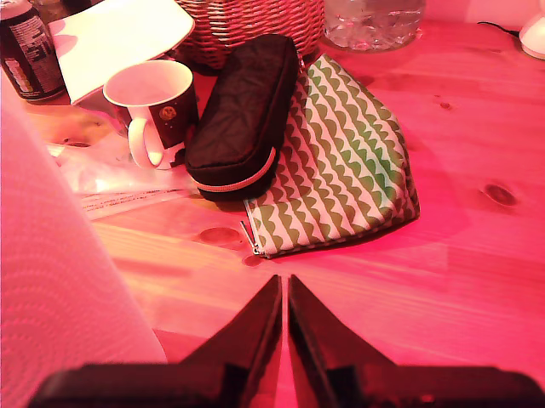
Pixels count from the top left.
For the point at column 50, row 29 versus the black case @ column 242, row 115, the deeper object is the point at column 50, row 29.
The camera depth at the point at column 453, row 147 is 398 mm.
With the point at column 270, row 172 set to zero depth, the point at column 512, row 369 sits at -99 mm.
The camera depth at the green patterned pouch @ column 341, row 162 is 353 mm.
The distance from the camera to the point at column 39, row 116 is 470 mm.
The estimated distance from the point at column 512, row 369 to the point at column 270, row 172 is 228 mm.
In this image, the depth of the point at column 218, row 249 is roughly 322 mm.
